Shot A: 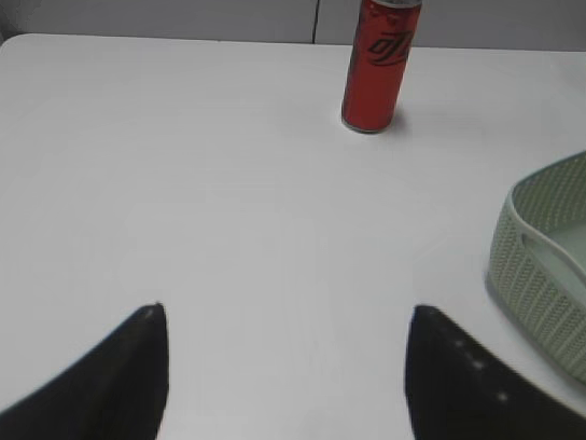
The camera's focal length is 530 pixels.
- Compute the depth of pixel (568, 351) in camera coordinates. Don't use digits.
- Thirty-seven centimetres.
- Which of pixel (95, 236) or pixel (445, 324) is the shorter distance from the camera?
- Pixel (445, 324).
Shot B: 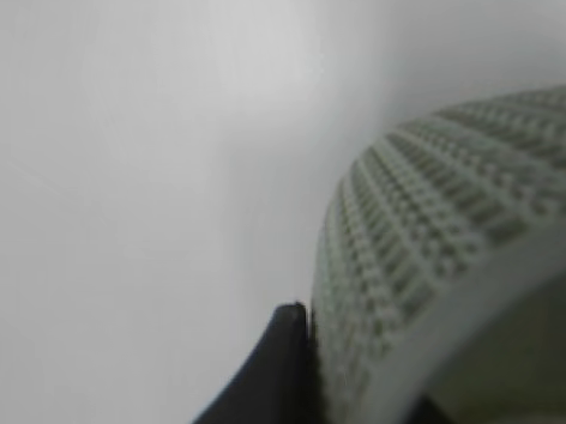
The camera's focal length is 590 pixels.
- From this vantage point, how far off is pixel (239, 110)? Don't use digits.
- Twenty-two centimetres.
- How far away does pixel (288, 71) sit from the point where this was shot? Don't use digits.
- Twenty-one centimetres.
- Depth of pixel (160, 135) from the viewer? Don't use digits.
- Twenty-three centimetres.
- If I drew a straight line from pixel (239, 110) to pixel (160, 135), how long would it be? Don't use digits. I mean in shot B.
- Three centimetres.
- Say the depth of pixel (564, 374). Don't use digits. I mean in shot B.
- Eighteen centimetres.
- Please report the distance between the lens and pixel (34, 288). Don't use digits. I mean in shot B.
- Twenty-six centimetres.
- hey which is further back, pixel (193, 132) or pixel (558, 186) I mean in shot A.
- Pixel (193, 132).
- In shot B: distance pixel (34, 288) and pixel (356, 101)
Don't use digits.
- Sixteen centimetres.
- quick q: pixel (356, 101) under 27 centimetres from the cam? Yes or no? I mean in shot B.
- Yes.
